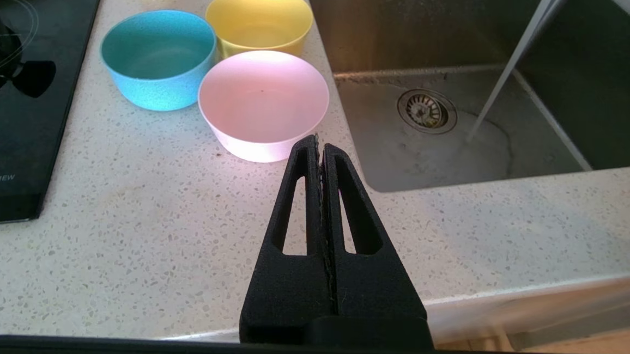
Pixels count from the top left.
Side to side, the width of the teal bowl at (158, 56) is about 10.9 centimetres.
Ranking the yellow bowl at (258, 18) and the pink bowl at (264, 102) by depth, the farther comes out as the yellow bowl.
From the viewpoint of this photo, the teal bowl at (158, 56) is 40.8 centimetres away.
